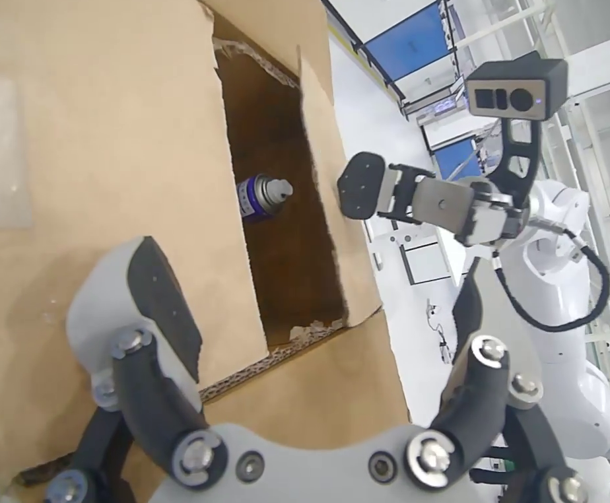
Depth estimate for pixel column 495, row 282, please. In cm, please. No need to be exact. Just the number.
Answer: 10
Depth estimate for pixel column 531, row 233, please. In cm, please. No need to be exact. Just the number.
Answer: 30
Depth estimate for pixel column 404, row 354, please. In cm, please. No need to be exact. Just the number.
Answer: 262
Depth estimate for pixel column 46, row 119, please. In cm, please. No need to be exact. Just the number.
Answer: 11
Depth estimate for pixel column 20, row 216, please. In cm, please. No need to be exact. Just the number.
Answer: 10
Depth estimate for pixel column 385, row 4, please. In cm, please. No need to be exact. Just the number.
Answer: 298
